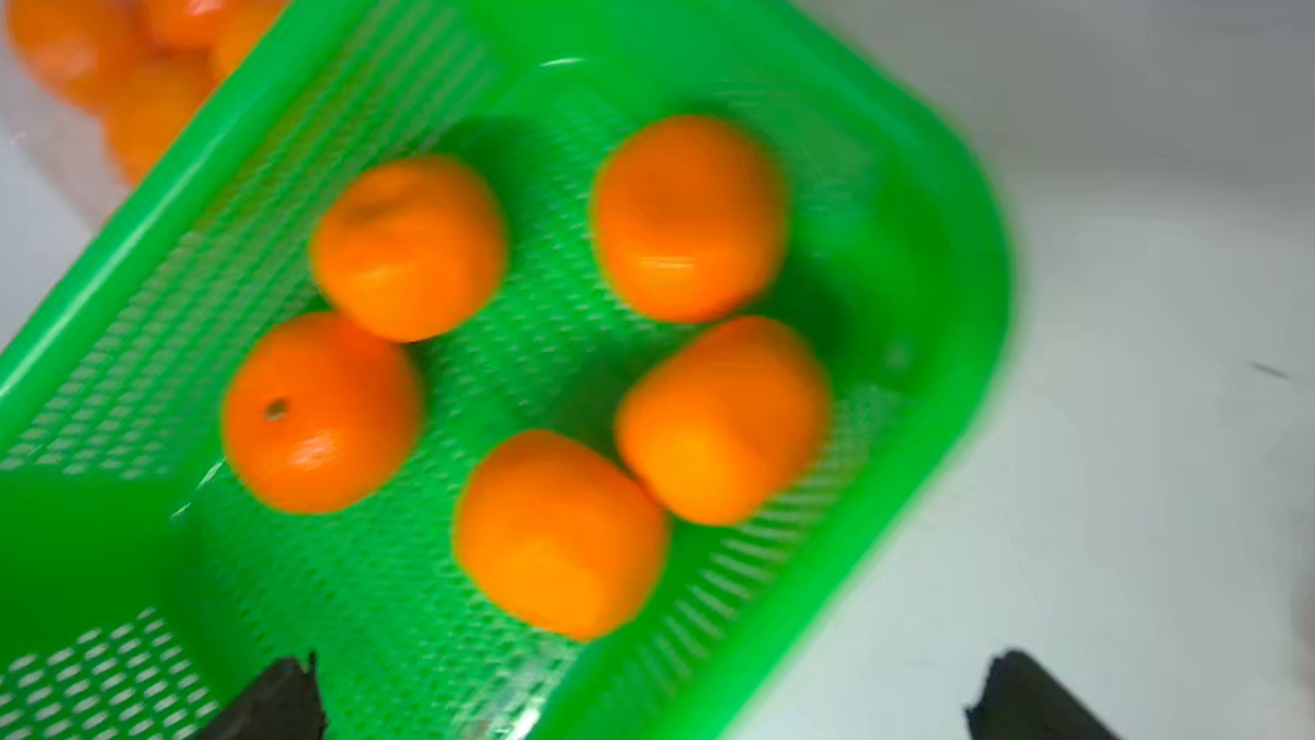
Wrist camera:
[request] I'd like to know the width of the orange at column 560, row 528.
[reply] 76 millimeters
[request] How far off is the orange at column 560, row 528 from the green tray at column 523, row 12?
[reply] 203 millimeters
